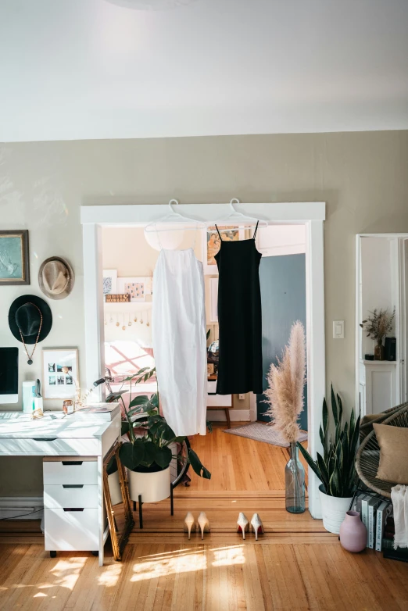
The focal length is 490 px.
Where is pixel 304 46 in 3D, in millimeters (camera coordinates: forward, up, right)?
(2213, 1168, 453)

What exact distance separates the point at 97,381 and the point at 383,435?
5.89 ft

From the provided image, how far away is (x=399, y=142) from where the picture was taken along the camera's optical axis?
321 cm

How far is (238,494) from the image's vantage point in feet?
12.0

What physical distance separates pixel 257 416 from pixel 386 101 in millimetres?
3912

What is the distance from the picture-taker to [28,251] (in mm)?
3305

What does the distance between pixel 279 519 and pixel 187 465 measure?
0.84 m

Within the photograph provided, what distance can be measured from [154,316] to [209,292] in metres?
2.84

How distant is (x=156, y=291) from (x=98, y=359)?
600mm

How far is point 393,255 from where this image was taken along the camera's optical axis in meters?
3.24

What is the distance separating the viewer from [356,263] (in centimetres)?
324

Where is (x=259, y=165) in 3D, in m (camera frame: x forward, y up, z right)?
(3.25, 0.93, 0.37)

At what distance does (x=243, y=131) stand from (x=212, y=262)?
2.83 metres

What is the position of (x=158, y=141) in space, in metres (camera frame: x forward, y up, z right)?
(3.27, 1.09, -0.30)

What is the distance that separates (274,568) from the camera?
8.80 feet

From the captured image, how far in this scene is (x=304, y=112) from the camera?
3.03 metres

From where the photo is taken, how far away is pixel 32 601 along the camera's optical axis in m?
2.44

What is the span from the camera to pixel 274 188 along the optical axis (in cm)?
325
